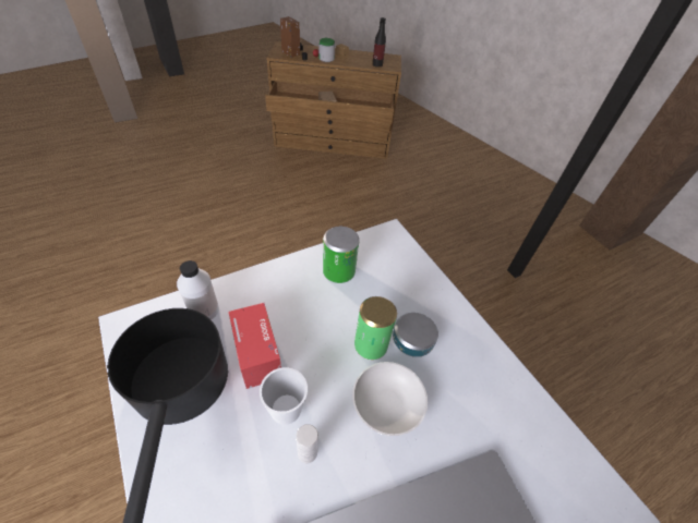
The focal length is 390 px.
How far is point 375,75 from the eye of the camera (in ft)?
7.108

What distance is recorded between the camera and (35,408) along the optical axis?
1.390 meters

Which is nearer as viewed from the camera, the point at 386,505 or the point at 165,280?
the point at 386,505

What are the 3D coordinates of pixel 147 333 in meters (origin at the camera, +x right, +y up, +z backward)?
(-0.355, -0.128, -0.695)

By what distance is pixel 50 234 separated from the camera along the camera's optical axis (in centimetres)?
193.2

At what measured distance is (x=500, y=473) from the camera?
24.49 inches

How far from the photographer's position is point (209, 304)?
75.4 cm

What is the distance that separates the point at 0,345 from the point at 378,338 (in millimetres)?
1657

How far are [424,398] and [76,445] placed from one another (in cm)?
128.6

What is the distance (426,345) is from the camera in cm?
73.9

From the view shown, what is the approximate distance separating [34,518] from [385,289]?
1.287 m

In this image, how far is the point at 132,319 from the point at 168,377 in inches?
6.25

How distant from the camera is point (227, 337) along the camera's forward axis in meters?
0.761

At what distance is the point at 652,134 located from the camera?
70.07 inches

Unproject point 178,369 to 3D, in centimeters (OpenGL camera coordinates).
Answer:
(-30.6, -19.5, -70.6)

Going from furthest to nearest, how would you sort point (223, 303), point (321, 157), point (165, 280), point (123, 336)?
point (321, 157)
point (165, 280)
point (223, 303)
point (123, 336)
